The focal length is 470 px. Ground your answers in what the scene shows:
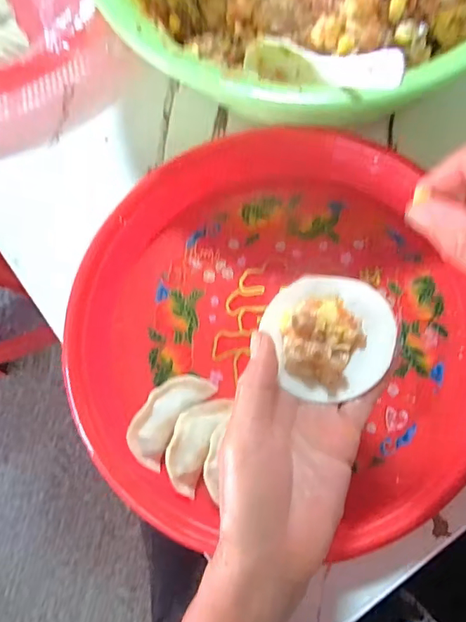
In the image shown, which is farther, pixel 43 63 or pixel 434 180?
pixel 43 63

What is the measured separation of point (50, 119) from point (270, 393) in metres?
0.34

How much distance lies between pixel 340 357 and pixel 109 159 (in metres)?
0.29

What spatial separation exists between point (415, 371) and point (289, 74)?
23.4cm

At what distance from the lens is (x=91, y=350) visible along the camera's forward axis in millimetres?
362

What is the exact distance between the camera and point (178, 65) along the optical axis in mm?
334

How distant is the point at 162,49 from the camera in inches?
13.09

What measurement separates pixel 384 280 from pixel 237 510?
0.737ft

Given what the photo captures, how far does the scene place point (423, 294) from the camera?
0.36 metres

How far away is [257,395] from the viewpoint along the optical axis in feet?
0.78

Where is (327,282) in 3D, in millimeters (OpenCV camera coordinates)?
(58, -14, 277)

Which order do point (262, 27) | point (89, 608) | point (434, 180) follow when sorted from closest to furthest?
point (434, 180) < point (262, 27) < point (89, 608)

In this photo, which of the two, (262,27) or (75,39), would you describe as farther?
(75,39)

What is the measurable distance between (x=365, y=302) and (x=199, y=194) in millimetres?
189

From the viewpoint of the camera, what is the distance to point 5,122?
0.45 m

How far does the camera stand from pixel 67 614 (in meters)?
0.93

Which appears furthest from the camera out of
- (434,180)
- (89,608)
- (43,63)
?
(89,608)

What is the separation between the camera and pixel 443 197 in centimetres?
20.8

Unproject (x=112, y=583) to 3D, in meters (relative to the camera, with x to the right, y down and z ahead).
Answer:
(-0.239, 0.559, 0.931)

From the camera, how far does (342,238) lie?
1.254ft

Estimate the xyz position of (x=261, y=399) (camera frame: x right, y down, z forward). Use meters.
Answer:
(0.016, 0.047, 0.238)

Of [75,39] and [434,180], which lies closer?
[434,180]

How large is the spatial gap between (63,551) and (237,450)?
925 millimetres
